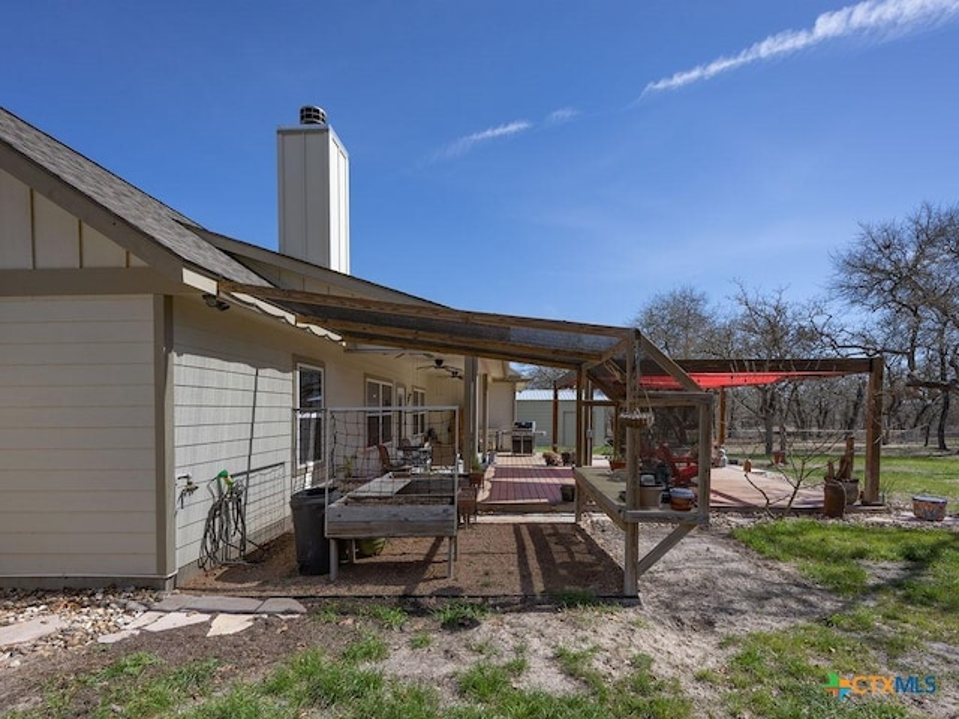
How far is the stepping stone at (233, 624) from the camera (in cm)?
381.9
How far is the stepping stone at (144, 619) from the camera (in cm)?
388.7
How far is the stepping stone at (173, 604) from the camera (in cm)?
417.6
